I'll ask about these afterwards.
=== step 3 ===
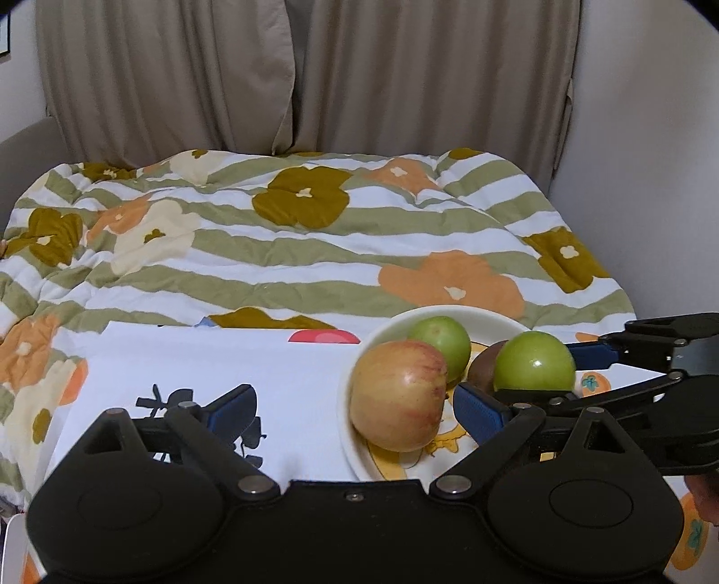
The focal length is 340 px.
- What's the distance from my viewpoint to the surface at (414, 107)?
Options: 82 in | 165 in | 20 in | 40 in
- 40 in
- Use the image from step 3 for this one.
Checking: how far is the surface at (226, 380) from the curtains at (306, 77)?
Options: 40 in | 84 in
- 40 in
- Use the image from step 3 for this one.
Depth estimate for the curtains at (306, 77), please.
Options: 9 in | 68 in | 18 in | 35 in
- 35 in
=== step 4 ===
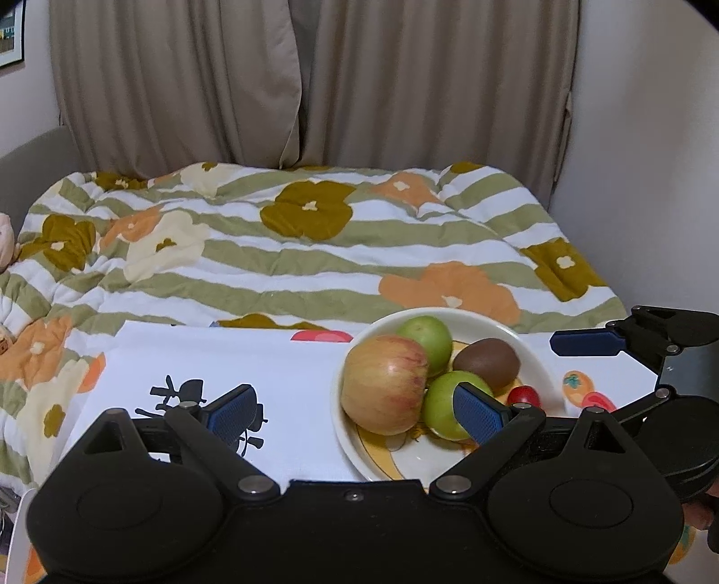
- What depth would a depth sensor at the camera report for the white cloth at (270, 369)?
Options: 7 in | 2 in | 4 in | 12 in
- 12 in
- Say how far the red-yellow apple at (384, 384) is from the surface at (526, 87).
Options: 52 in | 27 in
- 52 in
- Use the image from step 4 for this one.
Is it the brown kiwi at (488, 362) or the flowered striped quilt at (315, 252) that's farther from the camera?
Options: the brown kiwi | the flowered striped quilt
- the flowered striped quilt
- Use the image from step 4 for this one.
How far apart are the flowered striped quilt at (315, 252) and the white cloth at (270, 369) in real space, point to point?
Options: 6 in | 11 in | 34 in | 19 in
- 19 in
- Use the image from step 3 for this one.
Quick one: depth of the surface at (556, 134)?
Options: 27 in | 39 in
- 39 in
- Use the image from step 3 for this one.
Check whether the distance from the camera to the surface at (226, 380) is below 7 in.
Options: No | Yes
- No
